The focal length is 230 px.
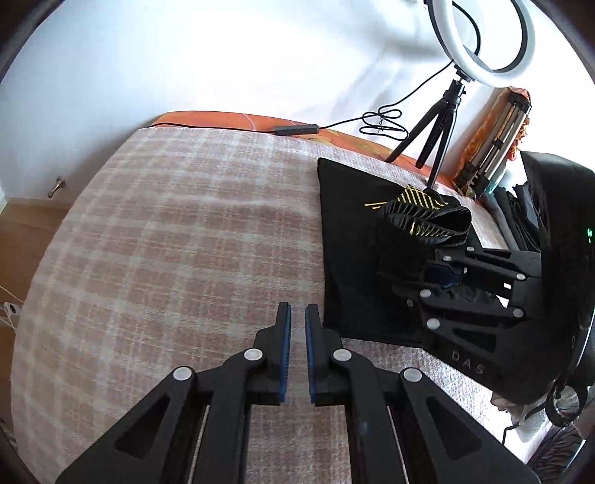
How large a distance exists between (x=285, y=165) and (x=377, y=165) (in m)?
0.156

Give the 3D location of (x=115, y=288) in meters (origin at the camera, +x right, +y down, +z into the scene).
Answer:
(-0.139, 0.028, 0.134)

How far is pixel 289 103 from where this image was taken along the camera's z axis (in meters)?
0.347

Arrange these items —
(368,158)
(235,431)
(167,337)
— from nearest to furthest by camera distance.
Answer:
1. (235,431)
2. (167,337)
3. (368,158)

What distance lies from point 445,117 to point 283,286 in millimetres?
362

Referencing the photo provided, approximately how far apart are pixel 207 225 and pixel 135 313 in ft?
0.316

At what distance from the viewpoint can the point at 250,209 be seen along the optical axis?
0.682ft

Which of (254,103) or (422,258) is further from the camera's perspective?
(254,103)

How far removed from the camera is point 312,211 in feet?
0.737

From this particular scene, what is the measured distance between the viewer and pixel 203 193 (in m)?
0.208

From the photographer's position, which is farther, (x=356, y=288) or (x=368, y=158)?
(x=368, y=158)

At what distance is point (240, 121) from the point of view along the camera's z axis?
0.335 m

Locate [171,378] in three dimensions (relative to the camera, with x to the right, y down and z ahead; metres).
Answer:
(-0.042, 0.043, 0.060)

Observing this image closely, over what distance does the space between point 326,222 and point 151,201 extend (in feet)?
0.573

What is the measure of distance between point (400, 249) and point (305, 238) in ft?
0.279

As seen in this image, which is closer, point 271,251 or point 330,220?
point 271,251

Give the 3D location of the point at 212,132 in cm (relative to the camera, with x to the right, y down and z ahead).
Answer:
(-12.1, -17.3, 28.4)

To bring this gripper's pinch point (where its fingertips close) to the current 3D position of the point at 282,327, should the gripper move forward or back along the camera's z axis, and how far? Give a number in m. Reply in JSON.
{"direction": "back", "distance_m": 0.037}

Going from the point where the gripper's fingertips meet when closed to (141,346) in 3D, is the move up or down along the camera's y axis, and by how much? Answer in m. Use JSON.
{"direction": "down", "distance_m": 0.028}

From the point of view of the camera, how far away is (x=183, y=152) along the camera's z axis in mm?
242

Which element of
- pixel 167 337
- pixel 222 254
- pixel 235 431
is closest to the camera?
pixel 235 431

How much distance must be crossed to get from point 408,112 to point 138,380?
0.526 meters

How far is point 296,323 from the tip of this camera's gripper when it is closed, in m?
0.029

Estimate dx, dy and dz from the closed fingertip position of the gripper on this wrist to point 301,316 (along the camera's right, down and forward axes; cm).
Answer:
(0.4, 1.1, 2.9)

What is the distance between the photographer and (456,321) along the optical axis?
0.098 meters

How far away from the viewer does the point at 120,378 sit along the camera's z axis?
9.9 centimetres

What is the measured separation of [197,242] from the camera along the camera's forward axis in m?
0.175
